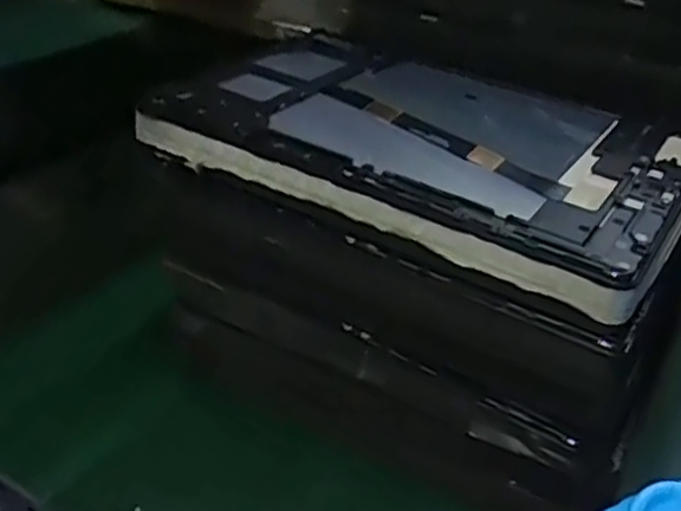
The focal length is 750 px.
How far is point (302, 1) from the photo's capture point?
46.54 inches

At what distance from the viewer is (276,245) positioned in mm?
347

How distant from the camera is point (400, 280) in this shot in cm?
31.4

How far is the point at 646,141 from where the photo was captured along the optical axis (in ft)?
1.166

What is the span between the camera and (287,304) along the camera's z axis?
0.374 metres

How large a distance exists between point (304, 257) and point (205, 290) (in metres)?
0.079

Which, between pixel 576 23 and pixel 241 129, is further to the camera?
pixel 576 23

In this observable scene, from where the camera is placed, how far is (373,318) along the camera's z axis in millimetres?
341

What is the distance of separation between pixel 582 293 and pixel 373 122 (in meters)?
0.140

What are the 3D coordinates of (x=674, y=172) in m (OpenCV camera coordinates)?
(0.152, -0.038, 0.335)

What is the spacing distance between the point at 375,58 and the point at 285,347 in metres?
0.173

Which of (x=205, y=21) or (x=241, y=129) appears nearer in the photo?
(x=241, y=129)

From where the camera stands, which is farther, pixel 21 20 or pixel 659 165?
pixel 21 20

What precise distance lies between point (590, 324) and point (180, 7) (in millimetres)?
914

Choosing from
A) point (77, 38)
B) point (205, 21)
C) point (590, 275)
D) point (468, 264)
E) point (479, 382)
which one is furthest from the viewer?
point (77, 38)

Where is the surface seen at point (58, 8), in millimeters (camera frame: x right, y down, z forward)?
(-462, -405, 1257)

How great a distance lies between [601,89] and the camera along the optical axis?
0.425 meters

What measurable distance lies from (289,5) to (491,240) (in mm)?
969

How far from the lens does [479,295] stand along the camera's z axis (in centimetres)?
29.6

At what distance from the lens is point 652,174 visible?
33.0cm

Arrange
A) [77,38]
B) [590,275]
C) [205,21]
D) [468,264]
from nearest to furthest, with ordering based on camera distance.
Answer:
[590,275], [468,264], [205,21], [77,38]

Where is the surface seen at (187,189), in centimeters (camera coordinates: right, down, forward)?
(-7.4, -3.2, 36.7)

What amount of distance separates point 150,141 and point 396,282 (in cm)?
14.4
